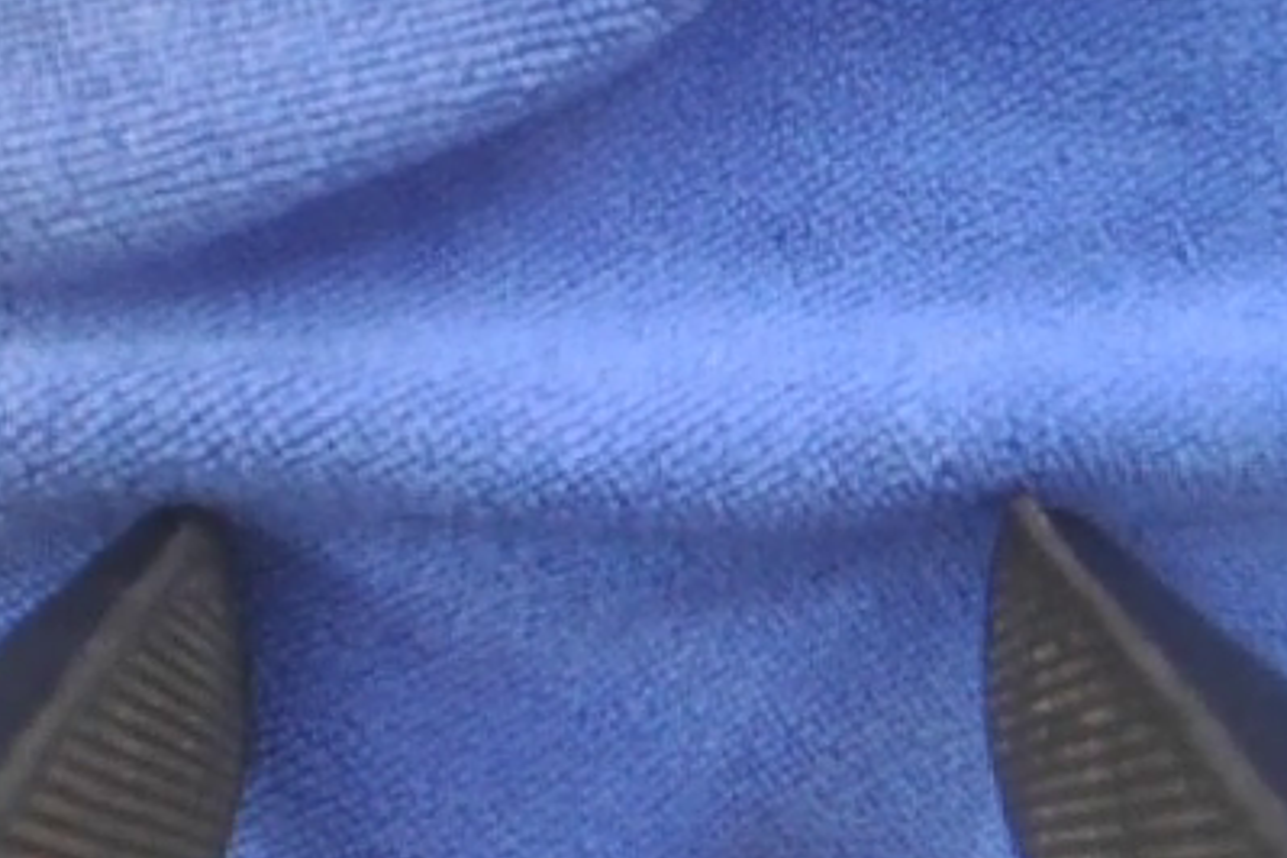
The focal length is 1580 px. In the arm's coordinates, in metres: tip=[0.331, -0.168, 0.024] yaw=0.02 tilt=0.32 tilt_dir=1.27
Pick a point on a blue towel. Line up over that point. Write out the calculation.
Blue towel: at (833, 46)
Spot straight below the gripper: (605, 614)
Gap right in the image ~ 0.019 m
Gap up in the image ~ 0.045 m
Image right, in the arm's axes = (cos(yaw), sin(yaw)) = (cos(0.02), sin(0.02)) = (1.000, 0.020)
Image up, in the arm's axes = (-sin(yaw), cos(yaw)) = (-0.020, 1.000)
Move = gap right * image right + gap up * image up = 0.019 * (1.000, 0.020) + 0.045 * (-0.020, 1.000) = (0.018, 0.045) m
Goal = tip + move = (0.331, -0.168) + (0.018, 0.045) = (0.349, -0.123) m
Distance to move = sqrt(0.018**2 + 0.045**2) = 0.048 m
Lined up already (within 0.02 m)? 0.048 >= 0.02, so no
